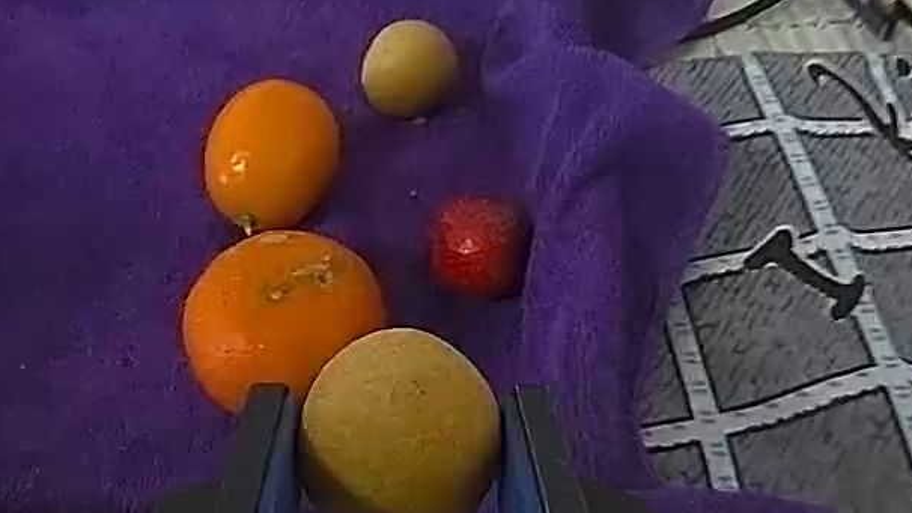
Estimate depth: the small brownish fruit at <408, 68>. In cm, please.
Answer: 23.6 cm
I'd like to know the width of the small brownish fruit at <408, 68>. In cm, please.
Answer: 2.4 cm
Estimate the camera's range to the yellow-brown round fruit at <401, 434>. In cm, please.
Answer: 10.6 cm
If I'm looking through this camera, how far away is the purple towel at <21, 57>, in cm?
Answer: 27.7 cm
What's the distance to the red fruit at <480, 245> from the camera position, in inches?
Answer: 7.8 in
